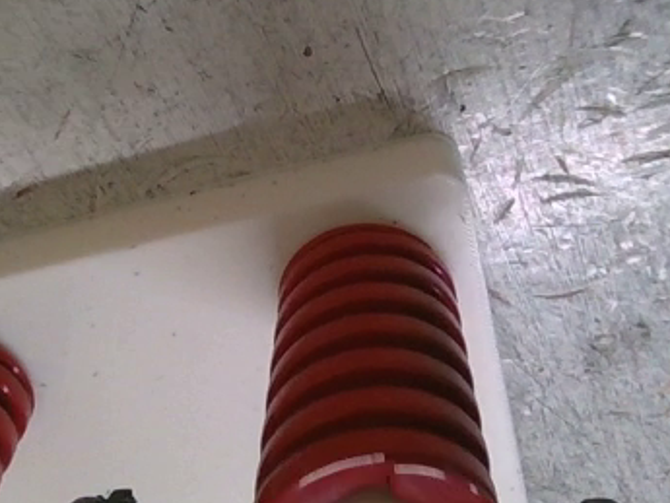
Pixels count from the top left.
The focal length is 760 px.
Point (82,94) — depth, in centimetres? Roughly 12.6 centimetres
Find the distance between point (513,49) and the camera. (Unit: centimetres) Roughly 12.2 centimetres
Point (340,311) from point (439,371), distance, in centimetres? Roughly 1.8 centimetres
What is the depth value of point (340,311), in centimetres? Roughly 10.4 centimetres
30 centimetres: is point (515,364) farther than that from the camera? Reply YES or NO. NO
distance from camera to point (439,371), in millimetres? Roughly 93 millimetres
